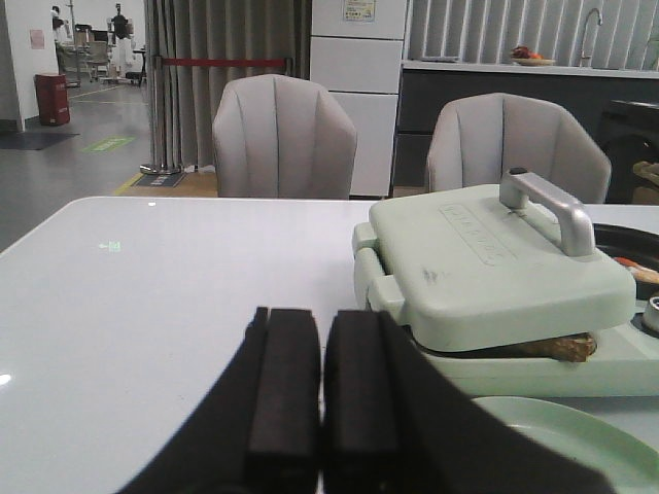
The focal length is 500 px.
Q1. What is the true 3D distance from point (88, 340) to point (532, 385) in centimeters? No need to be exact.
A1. 38

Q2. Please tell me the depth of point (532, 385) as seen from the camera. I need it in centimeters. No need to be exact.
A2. 38

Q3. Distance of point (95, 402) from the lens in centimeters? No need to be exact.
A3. 39

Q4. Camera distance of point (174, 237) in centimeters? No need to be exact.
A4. 72

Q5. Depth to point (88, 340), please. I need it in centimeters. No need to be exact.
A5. 47

